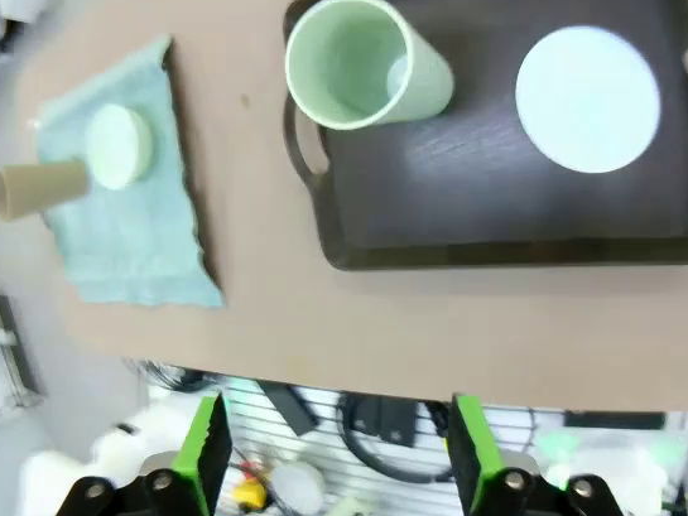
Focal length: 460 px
straight-line distance the teal mat at <136, 250> to the mint green bowl at <119, 146> = 17.0 centimetres
nearer the camera, the teal mat at <136, 250> or the pale blue bowl at <587, 100> = The pale blue bowl
distance from camera to the spot at pixel <501, 263> = 39.7 centimetres
camera-to-spot at pixel <500, 328> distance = 43.8 centimetres
camera depth of the sage green cup at <359, 63> = 35.9 centimetres
the mint green bowl at <119, 146> distance from lens = 53.9 centimetres
